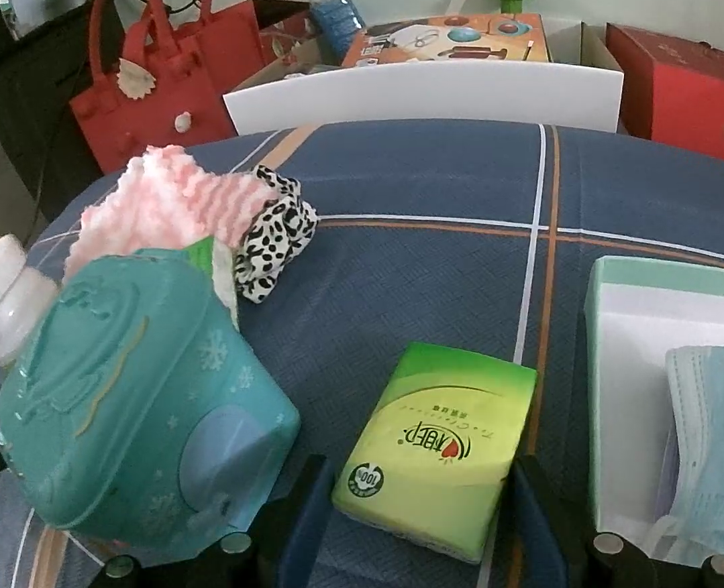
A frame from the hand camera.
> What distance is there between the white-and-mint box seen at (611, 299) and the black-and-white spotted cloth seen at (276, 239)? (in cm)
Approx. 14.7cm
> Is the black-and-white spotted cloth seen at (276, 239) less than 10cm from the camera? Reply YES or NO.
NO
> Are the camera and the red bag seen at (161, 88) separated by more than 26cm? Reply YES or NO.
YES
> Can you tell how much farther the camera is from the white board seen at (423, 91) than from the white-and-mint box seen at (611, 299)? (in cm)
Approx. 20.2cm
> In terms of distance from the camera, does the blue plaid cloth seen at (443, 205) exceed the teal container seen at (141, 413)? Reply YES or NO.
YES
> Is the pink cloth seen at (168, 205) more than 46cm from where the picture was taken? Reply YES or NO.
NO
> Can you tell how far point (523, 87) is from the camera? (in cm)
Approx. 31.2cm
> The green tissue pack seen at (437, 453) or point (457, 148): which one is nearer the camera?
The green tissue pack seen at (437, 453)
